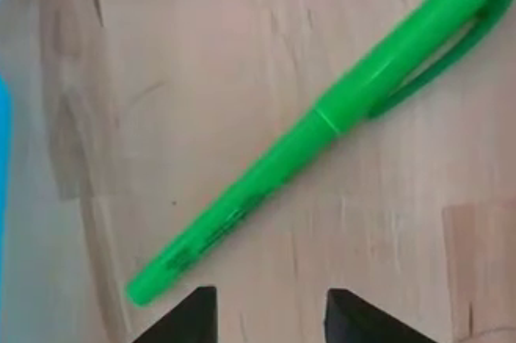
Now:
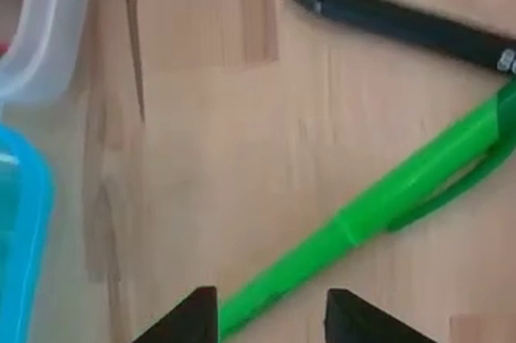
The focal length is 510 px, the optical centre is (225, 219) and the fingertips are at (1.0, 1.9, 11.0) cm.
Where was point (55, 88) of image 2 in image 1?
out of view
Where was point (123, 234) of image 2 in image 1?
[91, 147]
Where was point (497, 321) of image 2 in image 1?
[492, 209]
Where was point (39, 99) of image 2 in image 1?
out of view
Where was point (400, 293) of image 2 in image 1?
[387, 186]
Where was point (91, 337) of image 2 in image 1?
[69, 257]
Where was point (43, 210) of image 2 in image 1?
out of view
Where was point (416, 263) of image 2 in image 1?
[402, 152]
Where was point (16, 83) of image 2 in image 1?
out of view
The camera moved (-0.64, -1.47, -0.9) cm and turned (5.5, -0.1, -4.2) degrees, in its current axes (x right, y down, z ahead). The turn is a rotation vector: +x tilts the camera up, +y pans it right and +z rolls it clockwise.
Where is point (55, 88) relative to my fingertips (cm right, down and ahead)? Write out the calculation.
Same point in image 1: out of view, so can't triangulate
Estimated depth ≈ 14.3 cm
Right of the camera = (x - centre x) · depth / focal length = (55 - 225) · 14.3 / 510 = -4.8 cm
Down from the camera = (y - centre y) · depth / focal length = (88 - 219) · 14.3 / 510 = -3.7 cm
From the fingertips = (right, down, depth) - fingertips = (-4.8, -3.7, 14.3) - (1.0, 1.9, 11.0) = (-5.8, -5.6, 3.3) cm
Between the fingers? no
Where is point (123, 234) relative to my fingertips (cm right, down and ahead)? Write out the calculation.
Same point in image 1: (91, 147)
Lens distortion: small
Corrected for the turn = (91, 147) rotated by (-5.5, 0.1, 4.2) degrees = (97, 187)
Shift in y = 187 - 234 = -47 px
Pixels from centre = 187 - 219 = -32 px
Depth = (focal length · move down - pixels from centre · move ahead) / shift = (510 · (-1.47) - (-32) · (-0.9)) / (-47) = (-749.7 - 28.8) / (-47) = -778.5 / (-47) = 16.6 cm
Right of the camera = (x - centre x) · depth / focal length = (123 - 225) · 16.6 / 510 = -3.3 cm
Down from the camera = (y - centre y) · depth / focal length = (234 - 219) · 16.6 / 510 = 0.5 cm
From the fingertips = (right, down, depth) - fingertips = (-3.3, 0.5, 16.6) - (1.0, 1.9, 11.0) = (-4.3, -1.4, 5.6) cm
Between the fingers? no
